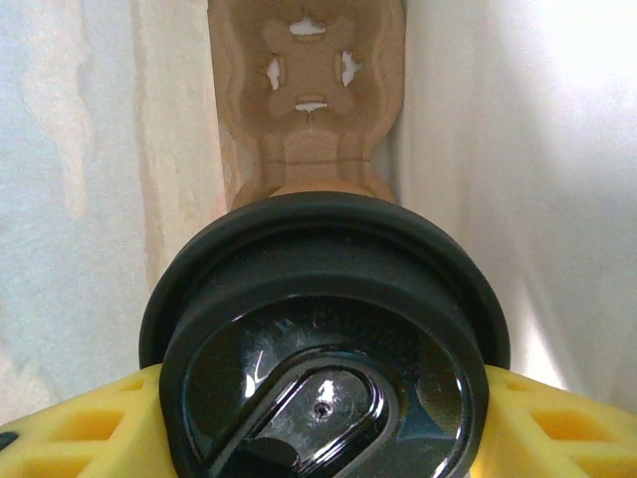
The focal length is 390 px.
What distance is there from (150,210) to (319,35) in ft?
0.524

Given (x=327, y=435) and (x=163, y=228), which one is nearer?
(x=327, y=435)

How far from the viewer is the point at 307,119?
245mm

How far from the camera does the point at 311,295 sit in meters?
0.070

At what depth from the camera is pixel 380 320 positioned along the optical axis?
0.075m

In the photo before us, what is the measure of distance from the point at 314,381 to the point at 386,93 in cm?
19.6

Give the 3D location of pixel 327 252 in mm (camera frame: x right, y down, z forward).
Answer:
(2, 2, 74)

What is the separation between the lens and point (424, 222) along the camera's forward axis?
3.20 inches

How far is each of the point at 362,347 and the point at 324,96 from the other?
214mm

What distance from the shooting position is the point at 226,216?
3.29 inches

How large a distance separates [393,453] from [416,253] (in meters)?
0.044

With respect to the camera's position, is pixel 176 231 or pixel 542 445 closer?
pixel 542 445

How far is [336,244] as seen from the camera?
0.077 meters

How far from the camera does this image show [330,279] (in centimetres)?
6.8

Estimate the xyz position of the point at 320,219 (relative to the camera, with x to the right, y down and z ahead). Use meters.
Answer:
(0.000, -0.005, 0.080)

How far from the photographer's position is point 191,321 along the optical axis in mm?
71

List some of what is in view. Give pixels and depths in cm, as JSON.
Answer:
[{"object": "cardboard cup carrier", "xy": [304, 90], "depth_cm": 25.4}, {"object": "takeout coffee", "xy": [323, 349], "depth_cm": 7.7}]

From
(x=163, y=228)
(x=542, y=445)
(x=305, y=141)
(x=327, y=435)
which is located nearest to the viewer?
(x=542, y=445)
